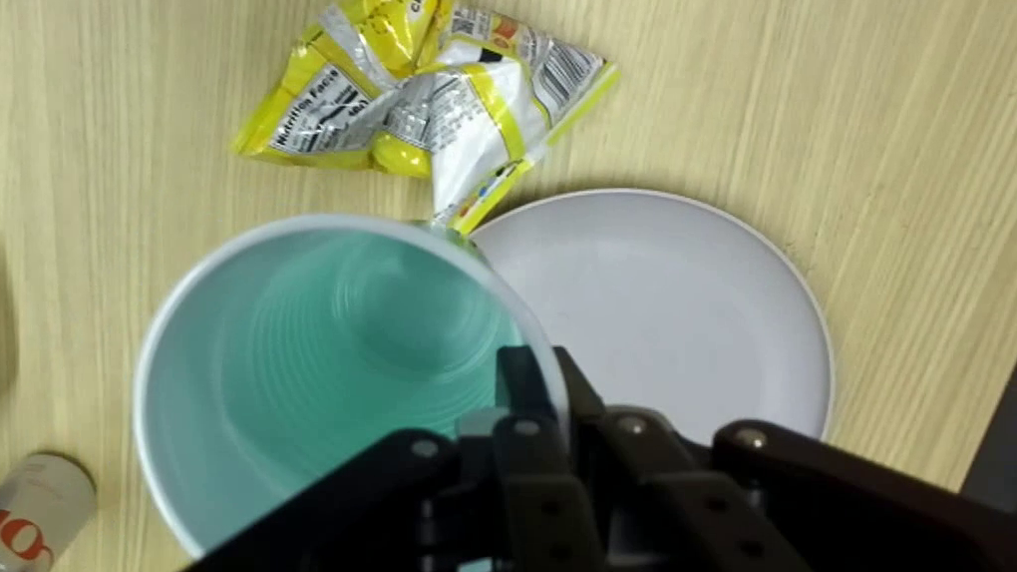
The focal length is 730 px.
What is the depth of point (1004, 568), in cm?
9.3
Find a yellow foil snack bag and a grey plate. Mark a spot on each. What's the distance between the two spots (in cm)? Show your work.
Yellow foil snack bag: at (431, 92), depth ≈ 32.8 cm
Grey plate: at (661, 288), depth ≈ 40.7 cm
Gap across the image ≈ 15.6 cm
Depth gap = 40.7 - 32.8 = 7.9 cm
Total distance = sqrt(gap across the image^2 + depth gap^2) = sqrt(15.6^2 + 7.9^2) = 17.5 cm
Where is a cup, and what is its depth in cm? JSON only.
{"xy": [333, 326], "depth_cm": 24.7}
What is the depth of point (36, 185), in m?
0.40
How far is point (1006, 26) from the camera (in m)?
0.35
